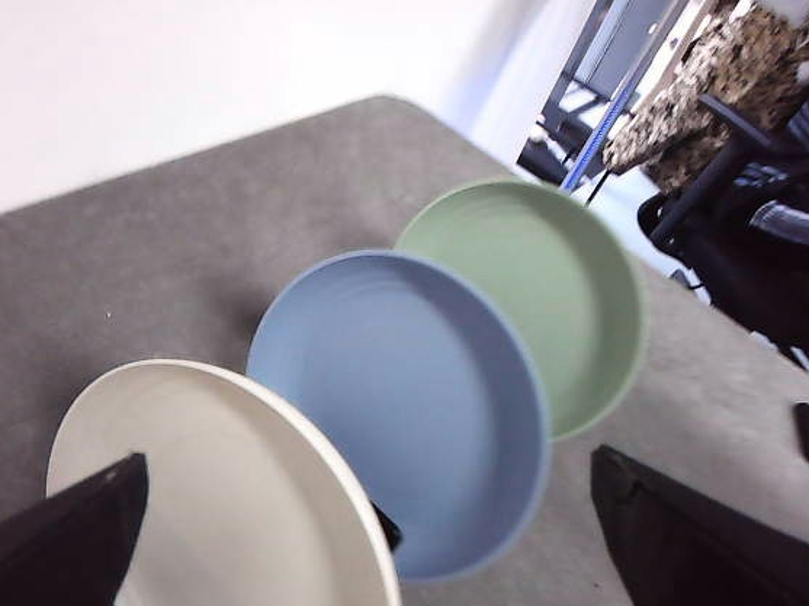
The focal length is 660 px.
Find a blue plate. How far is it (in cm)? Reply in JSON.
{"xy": [397, 358], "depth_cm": 40.8}
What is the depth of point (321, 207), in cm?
69.9
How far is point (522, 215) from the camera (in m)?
0.49
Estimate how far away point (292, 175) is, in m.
0.72
